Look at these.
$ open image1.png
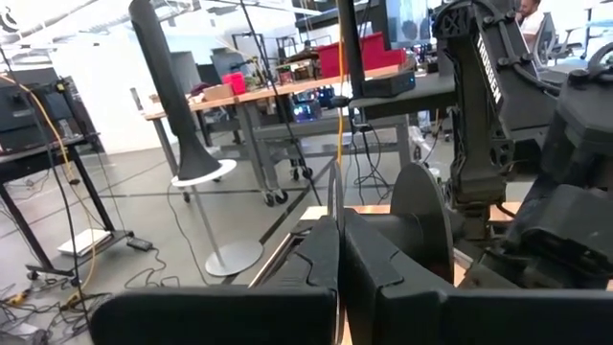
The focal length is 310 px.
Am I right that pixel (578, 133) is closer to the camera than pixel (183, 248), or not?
yes
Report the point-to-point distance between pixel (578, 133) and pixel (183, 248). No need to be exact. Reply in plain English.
I get 250 cm.
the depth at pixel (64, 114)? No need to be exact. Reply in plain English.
The depth is 208 cm.
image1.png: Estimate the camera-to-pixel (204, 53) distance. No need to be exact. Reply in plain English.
Looks like 505 cm.
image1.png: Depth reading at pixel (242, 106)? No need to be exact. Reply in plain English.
About 244 cm.
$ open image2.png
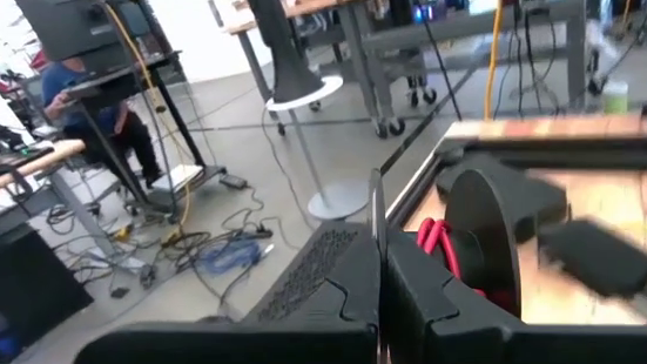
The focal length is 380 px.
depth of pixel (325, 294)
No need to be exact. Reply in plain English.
Close to 7 cm.
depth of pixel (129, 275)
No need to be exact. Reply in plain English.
It's about 219 cm away.
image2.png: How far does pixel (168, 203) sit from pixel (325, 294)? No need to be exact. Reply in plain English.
Around 279 cm, point to point.
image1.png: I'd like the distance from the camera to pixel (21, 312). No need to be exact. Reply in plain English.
Approximately 200 cm.
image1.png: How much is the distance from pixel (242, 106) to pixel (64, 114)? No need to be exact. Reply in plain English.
Approximately 120 cm.
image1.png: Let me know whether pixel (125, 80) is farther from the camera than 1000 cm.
no
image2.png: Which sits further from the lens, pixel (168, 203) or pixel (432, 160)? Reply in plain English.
Pixel (168, 203) sits farther back.
